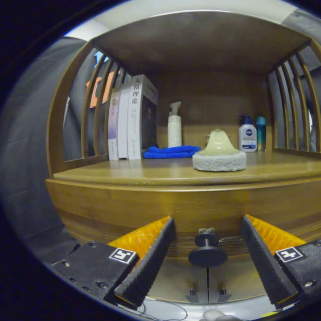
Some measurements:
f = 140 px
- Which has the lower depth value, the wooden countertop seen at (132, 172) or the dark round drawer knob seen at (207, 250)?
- The dark round drawer knob
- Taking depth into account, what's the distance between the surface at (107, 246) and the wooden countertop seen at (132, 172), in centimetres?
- 13.0 cm
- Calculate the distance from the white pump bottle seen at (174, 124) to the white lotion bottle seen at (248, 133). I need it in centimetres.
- 23.9 cm
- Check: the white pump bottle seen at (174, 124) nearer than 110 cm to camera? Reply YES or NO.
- YES
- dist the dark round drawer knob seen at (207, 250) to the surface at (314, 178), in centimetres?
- 16.1 cm
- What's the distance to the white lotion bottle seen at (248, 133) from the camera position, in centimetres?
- 38.3 cm
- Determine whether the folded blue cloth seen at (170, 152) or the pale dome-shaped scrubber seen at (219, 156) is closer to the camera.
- The pale dome-shaped scrubber
